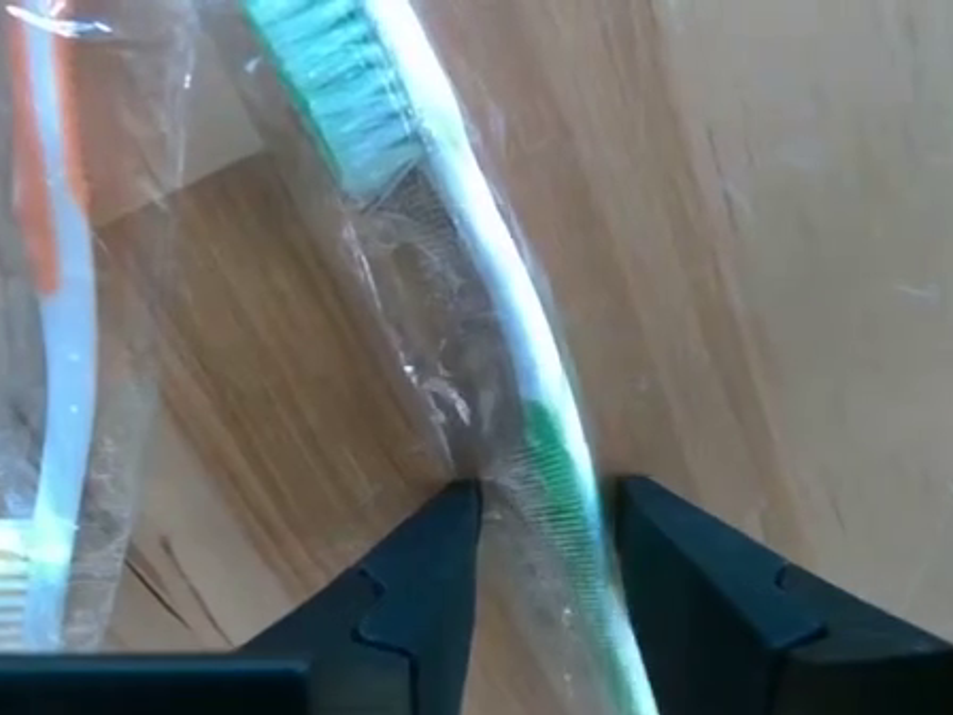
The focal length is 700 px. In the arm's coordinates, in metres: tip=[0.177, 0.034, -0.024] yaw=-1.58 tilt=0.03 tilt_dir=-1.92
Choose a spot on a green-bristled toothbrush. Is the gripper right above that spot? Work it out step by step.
Green-bristled toothbrush: at (352, 52)
Where the gripper would land: (559, 501)
Offset right in the image ≈ -0.028 m
Offset up in the image ≈ 0.064 m
Image right, in the arm's axes = (cos(yaw), sin(yaw)) = (cos(-1.58), sin(-1.58)) = (-0.009, -1.000)
Image up, in the arm's axes = (-sin(yaw), cos(yaw)) = (1.000, -0.009)
Move = offset right × image right + offset up × image up = -0.028 × (-0.009, -1.000) + 0.064 × (1.000, -0.009) = (0.064, 0.027) m
Goal = tip + move = (0.177, 0.034) + (0.064, 0.027) = (0.241, 0.061) m
Distance to move = √(0.064² + 0.027²) = 0.069 m
Lined up (within 0.02 m)? 0.069 ≥ 0.02, so no
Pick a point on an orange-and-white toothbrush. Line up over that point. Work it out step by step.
Orange-and-white toothbrush: at (5, 556)
Where the gripper would land: (559, 501)
Offset right in the image ≈ -0.078 m
Offset up in the image ≈ 0.000 m
Image right, in the arm's axes = (cos(yaw), sin(yaw)) = (cos(-1.58), sin(-1.58)) = (-0.009, -1.000)
Image up, in the arm's axes = (-sin(yaw), cos(yaw)) = (1.000, -0.009)
Move = offset right × image right + offset up × image up = -0.078 × (-0.009, -1.000) + 0.000 × (1.000, -0.009) = (0.001, 0.078) m
Goal = tip + move = (0.177, 0.034) + (0.001, 0.078) = (0.178, 0.112) m
Distance to move = √(0.001² + 0.078²) = 0.078 m
Lined up before moving (within 0.02 m)? 0.078 ≥ 0.02, so no
